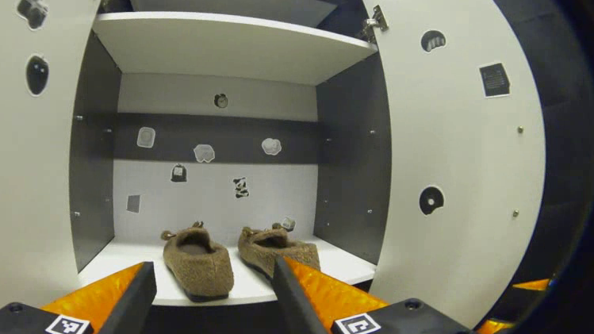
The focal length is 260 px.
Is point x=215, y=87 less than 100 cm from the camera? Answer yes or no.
Yes
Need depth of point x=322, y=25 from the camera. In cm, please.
Depth: 56.3 cm.
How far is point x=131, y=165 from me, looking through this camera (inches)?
19.0 in or so.
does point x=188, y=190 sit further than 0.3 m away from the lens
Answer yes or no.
Yes
